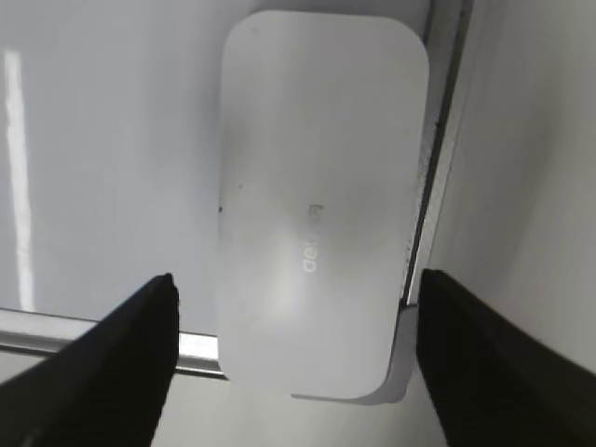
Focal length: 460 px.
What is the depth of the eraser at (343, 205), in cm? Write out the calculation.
Real span: about 6.6 cm
Opposite edges: (219, 197), (413, 211)
Apparent span = sqrt((413 - 219)^2 + (211 - 197)^2) = 195 px
Distance from the camera = focal length * real span / apparent span = 460 * 6.6 / 195 = 15.6 cm
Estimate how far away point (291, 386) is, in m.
0.176
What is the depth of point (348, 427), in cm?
22.2
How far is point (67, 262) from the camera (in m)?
0.199
